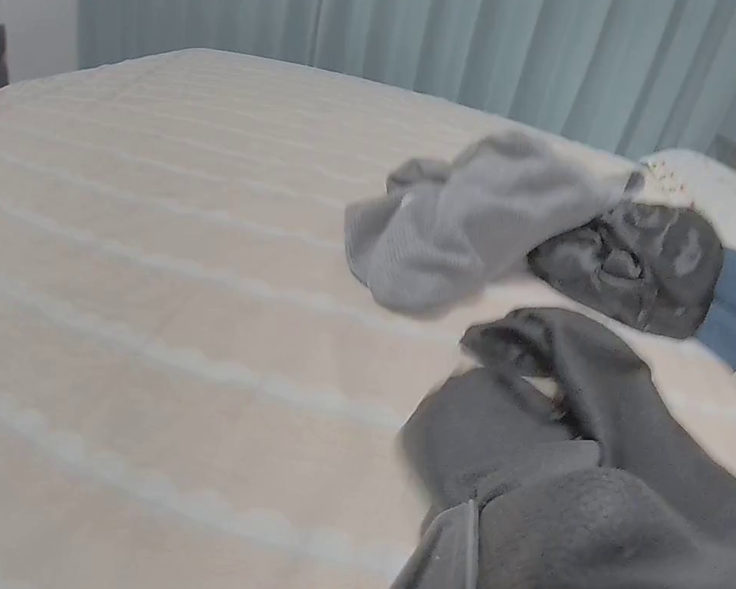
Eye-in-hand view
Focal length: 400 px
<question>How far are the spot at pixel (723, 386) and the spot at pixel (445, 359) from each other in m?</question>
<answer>0.257 m.</answer>
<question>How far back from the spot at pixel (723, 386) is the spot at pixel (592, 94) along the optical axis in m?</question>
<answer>0.877 m.</answer>
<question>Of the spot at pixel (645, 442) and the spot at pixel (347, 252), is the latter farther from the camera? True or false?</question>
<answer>True.</answer>
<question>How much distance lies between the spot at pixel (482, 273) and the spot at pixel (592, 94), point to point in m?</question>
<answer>1.247 m.</answer>
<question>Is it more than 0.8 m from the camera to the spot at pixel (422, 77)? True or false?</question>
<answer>True.</answer>
